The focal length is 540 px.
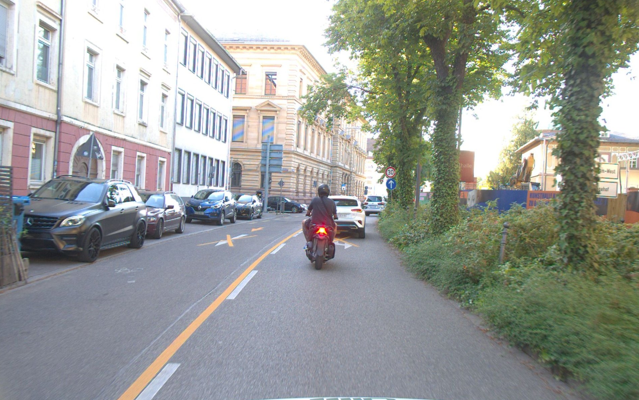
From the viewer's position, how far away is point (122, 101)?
24716mm

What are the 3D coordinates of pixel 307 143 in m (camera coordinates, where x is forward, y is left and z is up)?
(64.05, 1.46, 6.34)

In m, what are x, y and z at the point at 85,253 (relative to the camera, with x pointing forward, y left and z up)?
(11.15, 4.79, -1.05)

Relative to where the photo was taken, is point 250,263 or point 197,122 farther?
point 197,122

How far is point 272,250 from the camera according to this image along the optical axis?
1411cm

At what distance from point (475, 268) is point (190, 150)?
2995cm

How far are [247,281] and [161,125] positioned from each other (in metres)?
22.5

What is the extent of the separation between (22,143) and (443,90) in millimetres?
12932

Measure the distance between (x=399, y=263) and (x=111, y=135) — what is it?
1584 cm

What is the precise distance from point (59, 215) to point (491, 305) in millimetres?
8539

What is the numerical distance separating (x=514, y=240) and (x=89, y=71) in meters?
18.3

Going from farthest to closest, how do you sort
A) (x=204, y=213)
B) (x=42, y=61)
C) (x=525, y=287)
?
(x=204, y=213) → (x=42, y=61) → (x=525, y=287)

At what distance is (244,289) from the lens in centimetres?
853

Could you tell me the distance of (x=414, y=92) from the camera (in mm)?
20783

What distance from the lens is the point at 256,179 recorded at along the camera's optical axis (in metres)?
57.8

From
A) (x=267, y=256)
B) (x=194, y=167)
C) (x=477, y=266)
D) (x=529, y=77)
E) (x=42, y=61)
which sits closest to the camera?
(x=529, y=77)

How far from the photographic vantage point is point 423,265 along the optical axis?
34.1ft

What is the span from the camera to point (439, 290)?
27.8ft

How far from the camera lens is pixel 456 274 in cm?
834

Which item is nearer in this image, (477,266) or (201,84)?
(477,266)

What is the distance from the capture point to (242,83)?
58.6 m

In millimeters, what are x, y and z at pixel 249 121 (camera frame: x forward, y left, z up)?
(57957, 7465, 7960)

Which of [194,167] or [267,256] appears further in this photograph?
[194,167]
